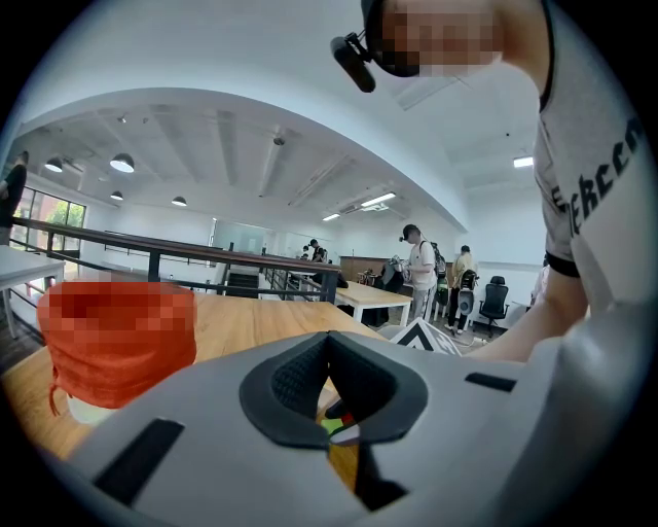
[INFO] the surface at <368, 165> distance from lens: 154 cm
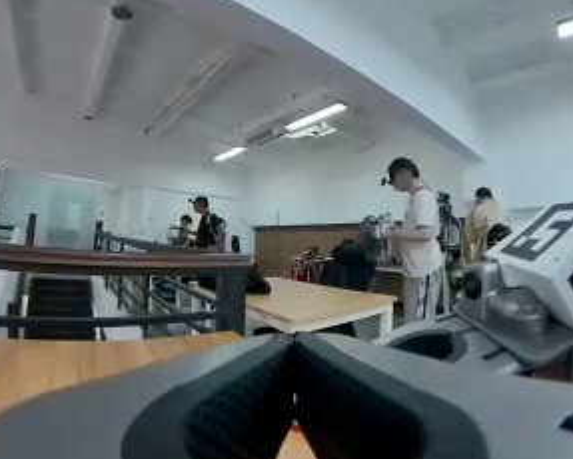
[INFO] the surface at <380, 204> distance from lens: 438 cm
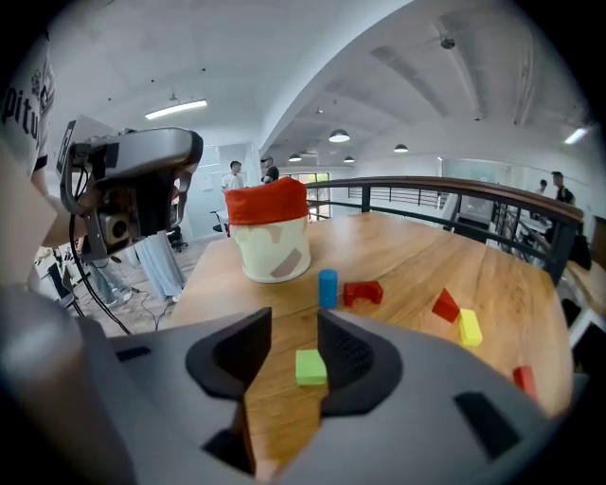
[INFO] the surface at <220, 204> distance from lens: 357 cm
